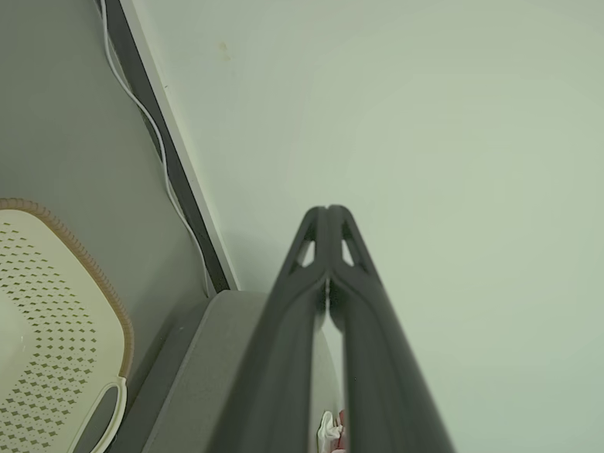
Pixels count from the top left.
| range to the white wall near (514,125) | 529 millimeters |
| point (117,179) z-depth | 589 millimeters |
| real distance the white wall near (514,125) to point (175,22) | 514 millimeters |
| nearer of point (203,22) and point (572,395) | point (203,22) |
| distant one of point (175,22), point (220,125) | point (220,125) |
